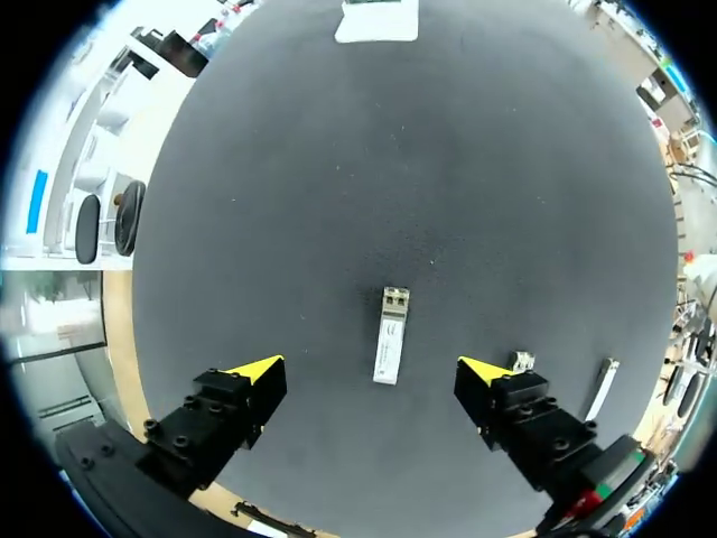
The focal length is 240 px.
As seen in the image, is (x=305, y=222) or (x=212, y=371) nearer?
(x=212, y=371)

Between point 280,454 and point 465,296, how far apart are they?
193mm

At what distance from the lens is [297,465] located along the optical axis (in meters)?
0.144

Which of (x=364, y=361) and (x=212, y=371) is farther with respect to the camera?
(x=364, y=361)

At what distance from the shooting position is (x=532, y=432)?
43 mm

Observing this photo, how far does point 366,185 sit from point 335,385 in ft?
0.423

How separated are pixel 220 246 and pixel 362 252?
11.4cm

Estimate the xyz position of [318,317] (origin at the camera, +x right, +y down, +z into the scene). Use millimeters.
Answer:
(-32, 27, 143)

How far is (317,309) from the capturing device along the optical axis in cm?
14.3

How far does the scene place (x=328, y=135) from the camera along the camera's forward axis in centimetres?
14.5

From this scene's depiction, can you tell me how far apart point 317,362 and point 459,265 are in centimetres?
10.7

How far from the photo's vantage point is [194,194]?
0.164 m

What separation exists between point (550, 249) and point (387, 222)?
111 millimetres

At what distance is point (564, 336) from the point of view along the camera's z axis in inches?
4.63

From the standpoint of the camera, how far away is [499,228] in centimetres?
12.8

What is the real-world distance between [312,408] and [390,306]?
93mm

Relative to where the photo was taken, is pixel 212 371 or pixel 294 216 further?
pixel 294 216

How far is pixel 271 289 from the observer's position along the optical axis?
0.148 m

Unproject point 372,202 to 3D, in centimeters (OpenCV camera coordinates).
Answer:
(0.2, -4.4, 13.9)

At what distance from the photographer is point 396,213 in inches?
5.40

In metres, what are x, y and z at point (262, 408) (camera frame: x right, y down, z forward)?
(-0.045, 0.056, 0.080)
